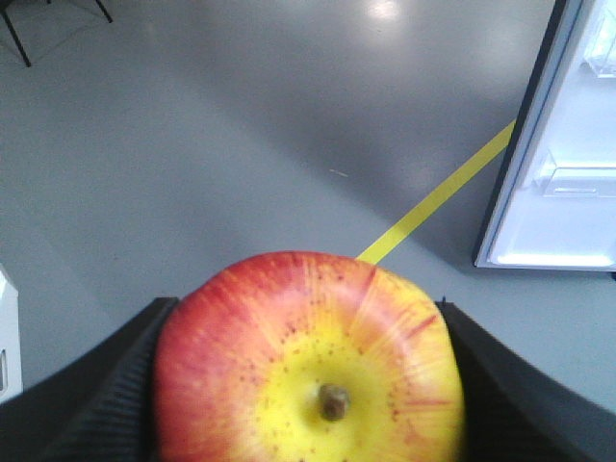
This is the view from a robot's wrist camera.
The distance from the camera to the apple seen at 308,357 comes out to 0.3 ft.
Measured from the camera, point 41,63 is 7.2 ft away.
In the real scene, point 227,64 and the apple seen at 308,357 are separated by 7.0 ft, point to point.
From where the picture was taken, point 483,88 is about 6.0 ft away.
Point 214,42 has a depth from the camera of 7.3 ft.
